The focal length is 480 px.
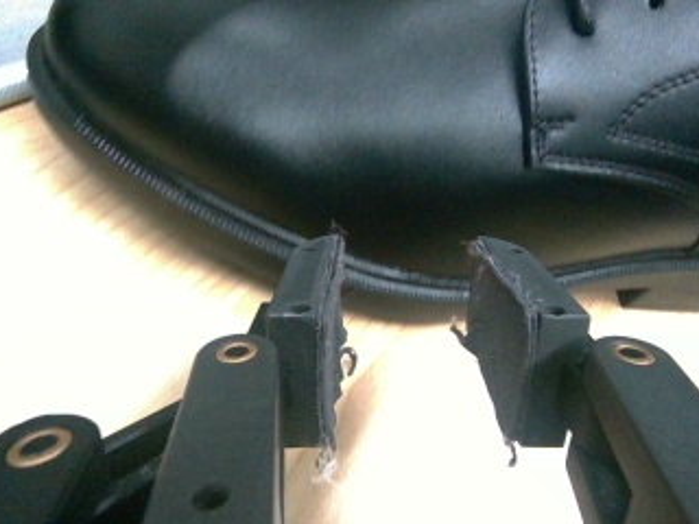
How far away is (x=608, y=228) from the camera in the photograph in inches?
5.35

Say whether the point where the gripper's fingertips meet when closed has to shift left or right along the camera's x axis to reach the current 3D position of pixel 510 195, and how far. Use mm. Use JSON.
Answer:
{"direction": "right", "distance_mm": 31}

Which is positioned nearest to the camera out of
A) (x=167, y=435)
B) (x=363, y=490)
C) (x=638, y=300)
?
(x=167, y=435)

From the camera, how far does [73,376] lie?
116 millimetres

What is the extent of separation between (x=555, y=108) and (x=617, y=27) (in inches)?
1.00

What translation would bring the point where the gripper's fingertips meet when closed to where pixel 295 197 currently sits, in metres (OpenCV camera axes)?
(-0.027, -0.025, 0.015)

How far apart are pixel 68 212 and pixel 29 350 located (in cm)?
4.4

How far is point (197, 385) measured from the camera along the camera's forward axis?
0.064 m

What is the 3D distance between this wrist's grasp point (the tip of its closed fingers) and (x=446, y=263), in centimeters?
2.9

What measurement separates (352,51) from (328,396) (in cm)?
9.2

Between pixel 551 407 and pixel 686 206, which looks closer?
pixel 551 407

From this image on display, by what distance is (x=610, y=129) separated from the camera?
12.2cm

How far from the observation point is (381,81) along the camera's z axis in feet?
0.410

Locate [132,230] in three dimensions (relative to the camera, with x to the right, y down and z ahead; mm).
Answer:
(-65, -9, 143)

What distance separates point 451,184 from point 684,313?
0.127 meters

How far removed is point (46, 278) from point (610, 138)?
15.5cm

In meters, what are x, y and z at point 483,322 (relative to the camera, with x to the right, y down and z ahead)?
(0.027, 0.012, 0.095)

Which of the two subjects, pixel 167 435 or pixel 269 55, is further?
pixel 269 55

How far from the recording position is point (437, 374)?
5.58 inches

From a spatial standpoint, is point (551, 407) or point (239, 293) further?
point (239, 293)

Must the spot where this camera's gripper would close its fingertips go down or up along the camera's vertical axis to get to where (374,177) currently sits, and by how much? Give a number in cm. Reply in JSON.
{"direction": "up", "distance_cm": 3.0}

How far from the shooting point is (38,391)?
0.369 ft

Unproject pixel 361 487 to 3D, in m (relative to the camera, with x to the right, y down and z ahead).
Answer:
(0.003, 0.056, 0.118)

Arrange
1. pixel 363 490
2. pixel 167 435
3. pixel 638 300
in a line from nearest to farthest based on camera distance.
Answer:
pixel 167 435 < pixel 363 490 < pixel 638 300

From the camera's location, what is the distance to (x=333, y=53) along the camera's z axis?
0.418 feet

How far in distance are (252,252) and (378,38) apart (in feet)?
0.221

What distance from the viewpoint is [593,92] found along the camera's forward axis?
0.121m
